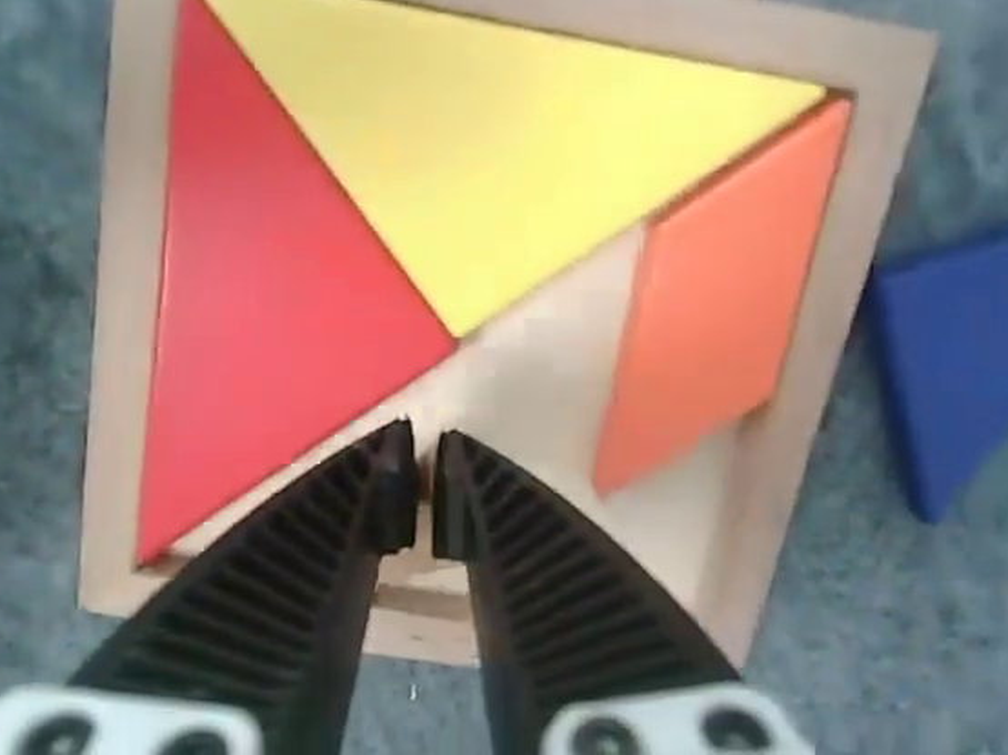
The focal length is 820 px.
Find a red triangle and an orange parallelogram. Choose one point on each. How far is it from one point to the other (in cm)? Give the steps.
Red triangle: pixel (268, 264), depth ≈ 13.2 cm
Orange parallelogram: pixel (721, 301), depth ≈ 13.4 cm
Gap in the image plane ≈ 7.3 cm
Depth gap = 13.4 − 13.2 = 0.2 cm
Straight-line distance = √(gap in the image plane² + depth gap²) = √(7.3² + 0.2²) = 7.3 cm
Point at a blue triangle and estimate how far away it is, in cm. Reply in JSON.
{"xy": [967, 355], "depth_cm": 13.8}
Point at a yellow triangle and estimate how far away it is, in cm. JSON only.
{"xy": [503, 137], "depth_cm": 12.6}
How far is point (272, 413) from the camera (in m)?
0.139
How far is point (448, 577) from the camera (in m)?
0.149
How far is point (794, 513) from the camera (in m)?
0.154
